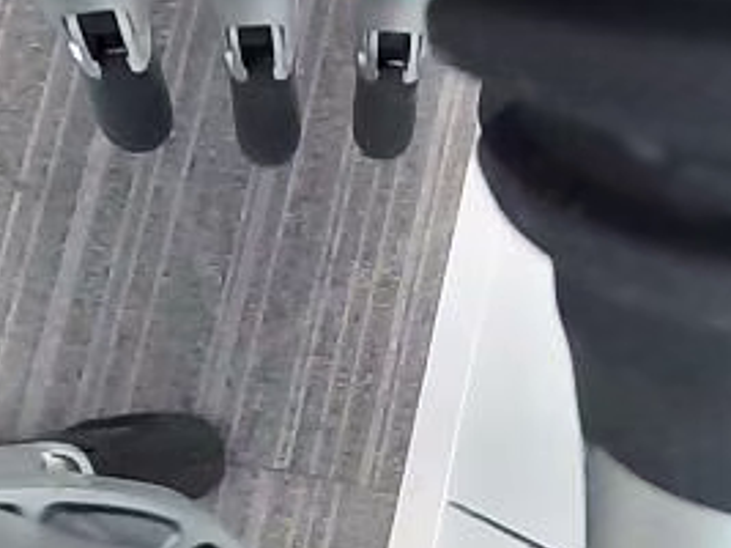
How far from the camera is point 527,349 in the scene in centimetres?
46.5

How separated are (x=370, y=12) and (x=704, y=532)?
0.120 m

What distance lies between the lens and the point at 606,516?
8.7 cm

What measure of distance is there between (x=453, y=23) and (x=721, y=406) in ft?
0.135

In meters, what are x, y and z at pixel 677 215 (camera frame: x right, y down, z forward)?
(0.025, -0.005, 0.065)

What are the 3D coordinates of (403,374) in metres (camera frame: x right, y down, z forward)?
(0.030, 0.072, 0.614)

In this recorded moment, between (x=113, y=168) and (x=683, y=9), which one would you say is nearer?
(x=683, y=9)

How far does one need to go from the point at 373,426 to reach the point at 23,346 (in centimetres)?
23.9

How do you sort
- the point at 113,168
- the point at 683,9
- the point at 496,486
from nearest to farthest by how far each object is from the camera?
1. the point at 683,9
2. the point at 496,486
3. the point at 113,168

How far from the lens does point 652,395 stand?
73 millimetres

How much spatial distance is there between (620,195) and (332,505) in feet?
1.857

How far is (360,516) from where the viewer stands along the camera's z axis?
2.001ft

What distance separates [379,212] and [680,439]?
536mm

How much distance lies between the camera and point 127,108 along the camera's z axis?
184mm

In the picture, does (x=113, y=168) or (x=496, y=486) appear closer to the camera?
(x=496, y=486)

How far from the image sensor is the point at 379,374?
609mm

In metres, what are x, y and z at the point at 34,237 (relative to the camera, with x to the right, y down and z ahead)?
(-0.212, -0.026, 0.559)

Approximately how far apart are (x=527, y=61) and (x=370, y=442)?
0.561 metres

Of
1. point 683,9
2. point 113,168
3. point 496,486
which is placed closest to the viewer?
point 683,9

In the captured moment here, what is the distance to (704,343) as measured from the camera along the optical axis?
67 millimetres

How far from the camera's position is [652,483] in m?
0.079

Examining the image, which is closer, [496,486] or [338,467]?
[496,486]

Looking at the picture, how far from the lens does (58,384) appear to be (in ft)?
1.851
